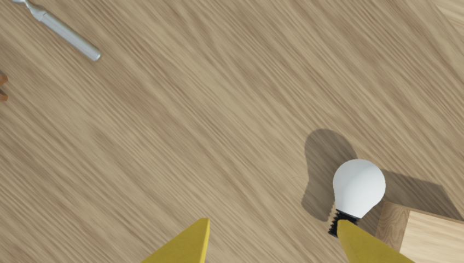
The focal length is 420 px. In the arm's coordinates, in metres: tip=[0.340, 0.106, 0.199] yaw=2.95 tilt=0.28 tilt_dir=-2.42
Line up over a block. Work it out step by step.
Block: pixel (421, 234)
Going straight down, the gripper lands at: (226, 176)
Gap right in the image ≈ 0.121 m
Gap up in the image ≈ -0.034 m
Image right, in the arm's axes = (cos(yaw), sin(yaw)) = (cos(2.95), sin(2.95)) = (-0.982, 0.190)
Image up, in the arm's axes = (-sin(yaw), cos(yaw)) = (-0.190, -0.982)
Move = gap right · image right + gap up · image up = 0.121 · (-0.982, 0.190) + (-0.034) · (-0.190, -0.982) = (-0.112, 0.056) m
New position = tip + move = (0.340, 0.106) + (-0.112, 0.056) = (0.228, 0.162) m
Length of the move = √((-0.112)² + 0.056²) = 0.125 m
Lined up already (within 0.02 m)? 0.125 ≥ 0.02, so no
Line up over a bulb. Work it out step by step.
Bulb: pixel (356, 190)
Going straight down, the gripper lands at: (226, 176)
Gap right in the image ≈ 0.078 m
Gap up in the image ≈ -0.006 m
Image right, in the arm's axes = (cos(yaw), sin(yaw)) = (cos(2.95), sin(2.95)) = (-0.982, 0.190)
Image up, in the arm's axes = (-sin(yaw), cos(yaw)) = (-0.190, -0.982)
Move = gap right · image right + gap up · image up = 0.078 · (-0.982, 0.190) + (-0.006) · (-0.190, -0.982) = (-0.075, 0.021) m
New position = tip + move = (0.340, 0.106) + (-0.075, 0.021) = (0.265, 0.127) m
Length of the move = √((-0.075)² + 0.021²) = 0.078 m
Lined up already (within 0.02 m)? 0.078 ≥ 0.02, so no
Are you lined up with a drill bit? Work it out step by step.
Drill bit: pixel (62, 31)
Going straight down, the gripper lands at: (226, 176)
Gap right in the image ≈ -0.101 m
Gap up in the image ≈ 0.090 m
Image right, in the arm's axes = (cos(yaw), sin(yaw)) = (cos(2.95), sin(2.95)) = (-0.982, 0.190)
Image up, in the arm's axes = (-sin(yaw), cos(yaw)) = (-0.190, -0.982)
Move = gap right · image right + gap up · image up = -0.101 · (-0.982, 0.190) + 0.090 · (-0.190, -0.982) = (0.082, -0.108) m
New position = tip + move = (0.340, 0.106) + (0.082, -0.108) = (0.422, -0.002) m
Length of the move = √(0.082² + (-0.108)²) = 0.136 m
Lined up (within 0.02 m)? 0.136 ≥ 0.02, so no
